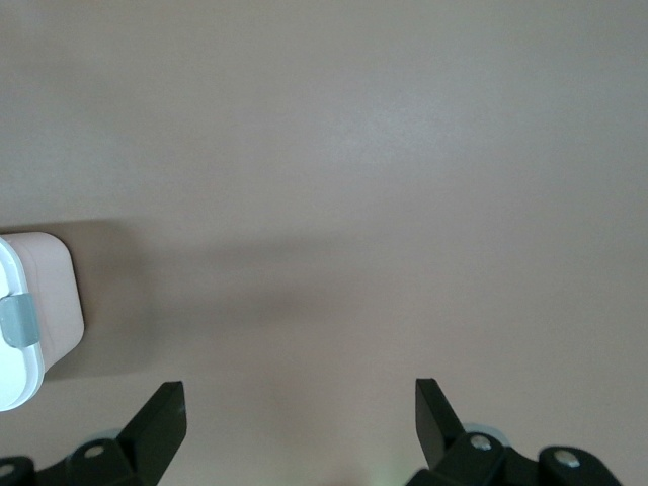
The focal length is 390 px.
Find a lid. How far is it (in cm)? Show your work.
Pixel: (21, 356)
Edges: (21, 265), (21, 403)
Apparent size = 403 - 265 = 138 px
Physical size ~ 17.6 cm
Distance from the camera = focal length * physical size / apparent size = 390 * 17.6 / 138 = 49.7 cm
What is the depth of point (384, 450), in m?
0.661
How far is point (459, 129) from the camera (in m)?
0.571
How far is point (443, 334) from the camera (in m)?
0.624
